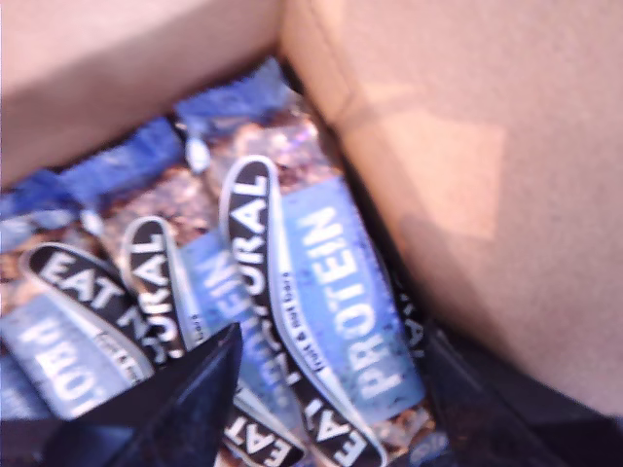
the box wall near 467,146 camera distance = 8.7cm
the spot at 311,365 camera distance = 11.9cm
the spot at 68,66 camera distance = 8.7cm
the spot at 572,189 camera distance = 7.8cm
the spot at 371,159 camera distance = 11.1cm
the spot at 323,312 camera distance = 12.0cm
